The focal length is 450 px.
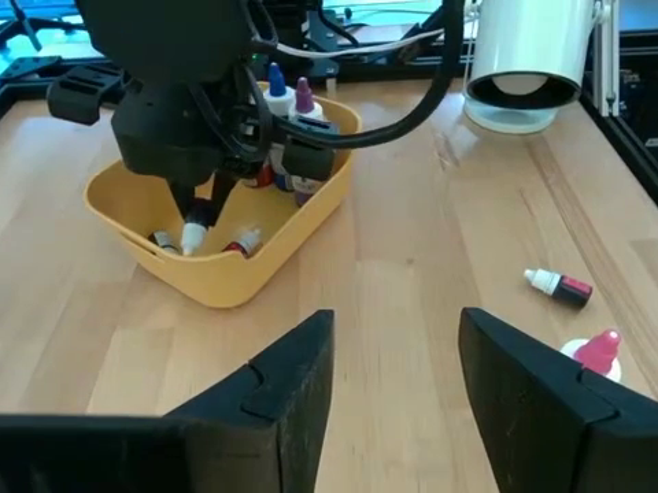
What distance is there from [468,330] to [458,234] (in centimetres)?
30.1

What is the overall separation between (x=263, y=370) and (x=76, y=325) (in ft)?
1.08

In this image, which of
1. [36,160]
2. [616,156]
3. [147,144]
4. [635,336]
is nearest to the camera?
[147,144]

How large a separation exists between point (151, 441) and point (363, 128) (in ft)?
1.62

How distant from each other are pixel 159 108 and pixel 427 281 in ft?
0.74

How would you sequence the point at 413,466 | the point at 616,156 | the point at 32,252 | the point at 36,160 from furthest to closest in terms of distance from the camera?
the point at 36,160, the point at 616,156, the point at 32,252, the point at 413,466

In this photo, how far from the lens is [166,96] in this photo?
0.24m

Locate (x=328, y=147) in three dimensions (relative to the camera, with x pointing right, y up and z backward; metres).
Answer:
(0.000, 0.059, -0.267)

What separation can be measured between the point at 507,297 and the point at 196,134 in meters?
0.25

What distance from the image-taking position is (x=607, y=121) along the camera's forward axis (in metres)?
0.48

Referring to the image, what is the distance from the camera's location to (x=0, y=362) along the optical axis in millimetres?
324

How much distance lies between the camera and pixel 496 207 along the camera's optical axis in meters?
0.41

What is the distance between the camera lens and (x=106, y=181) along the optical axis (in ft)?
1.13

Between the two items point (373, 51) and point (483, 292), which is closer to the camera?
point (483, 292)

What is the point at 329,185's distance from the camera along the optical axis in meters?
0.36

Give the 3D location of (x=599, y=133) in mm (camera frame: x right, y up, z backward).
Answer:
(297, 124, -475)

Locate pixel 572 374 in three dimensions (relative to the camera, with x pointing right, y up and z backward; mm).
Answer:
(39, -20, -68)

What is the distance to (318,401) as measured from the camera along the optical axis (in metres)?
0.09

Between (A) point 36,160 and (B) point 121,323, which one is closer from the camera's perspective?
(B) point 121,323

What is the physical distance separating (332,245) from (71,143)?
344mm

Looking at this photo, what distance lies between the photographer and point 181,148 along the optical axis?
0.24 metres

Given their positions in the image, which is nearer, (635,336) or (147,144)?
(147,144)

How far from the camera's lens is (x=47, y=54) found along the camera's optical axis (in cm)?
62.6
